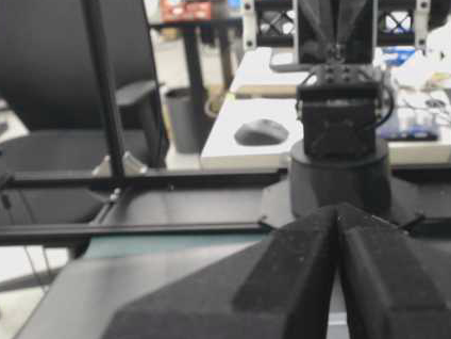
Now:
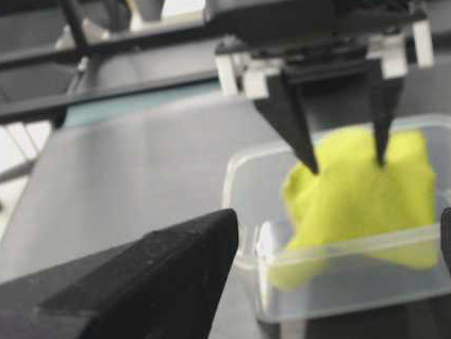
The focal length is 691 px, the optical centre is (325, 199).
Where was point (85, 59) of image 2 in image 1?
[118, 190]
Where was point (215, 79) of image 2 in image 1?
[241, 232]
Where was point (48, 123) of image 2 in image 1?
[67, 251]
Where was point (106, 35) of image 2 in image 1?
[144, 170]
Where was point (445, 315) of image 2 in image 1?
out of view
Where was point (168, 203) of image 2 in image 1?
out of view
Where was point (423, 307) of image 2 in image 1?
out of view
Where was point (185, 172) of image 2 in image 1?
hidden
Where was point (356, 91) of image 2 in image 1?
hidden
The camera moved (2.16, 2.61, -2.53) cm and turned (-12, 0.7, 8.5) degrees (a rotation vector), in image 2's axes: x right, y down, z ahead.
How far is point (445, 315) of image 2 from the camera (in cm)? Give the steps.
Match in image 1: out of view, so can't triangulate
Estimated depth ~ 53.5 cm
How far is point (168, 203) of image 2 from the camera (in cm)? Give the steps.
Match in image 1: out of view, so can't triangulate
Estimated depth ~ 67.8 cm
